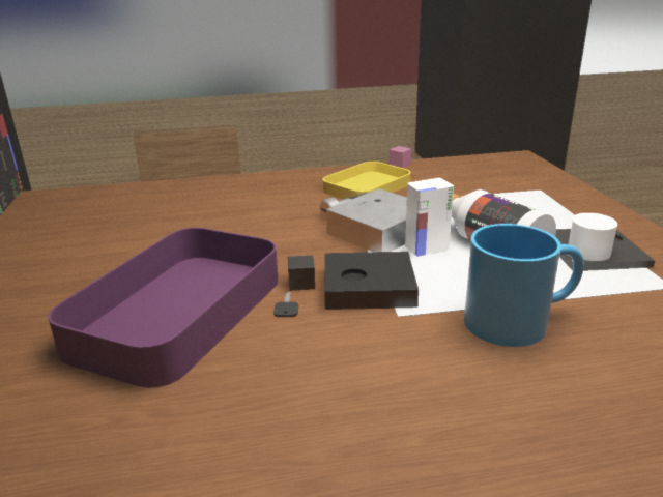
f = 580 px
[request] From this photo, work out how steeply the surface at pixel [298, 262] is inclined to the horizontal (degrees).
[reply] 1
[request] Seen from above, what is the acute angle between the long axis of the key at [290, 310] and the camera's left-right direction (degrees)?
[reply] 89
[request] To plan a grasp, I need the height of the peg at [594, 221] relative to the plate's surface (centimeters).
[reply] 4.0
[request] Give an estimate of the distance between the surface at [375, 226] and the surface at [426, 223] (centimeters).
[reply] 6.1
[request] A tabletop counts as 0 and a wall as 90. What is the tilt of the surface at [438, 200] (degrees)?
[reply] 90
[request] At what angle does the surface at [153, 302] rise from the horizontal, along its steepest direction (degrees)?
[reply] 0
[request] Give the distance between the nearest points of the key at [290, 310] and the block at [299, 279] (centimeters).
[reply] 0.7
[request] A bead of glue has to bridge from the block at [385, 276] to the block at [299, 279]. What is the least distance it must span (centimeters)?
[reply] 1.1
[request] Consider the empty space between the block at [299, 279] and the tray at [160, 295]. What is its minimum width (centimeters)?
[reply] 1.2
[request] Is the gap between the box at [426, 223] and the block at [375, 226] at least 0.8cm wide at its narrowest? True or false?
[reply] false
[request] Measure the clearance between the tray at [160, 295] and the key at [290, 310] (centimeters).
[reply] 2.0
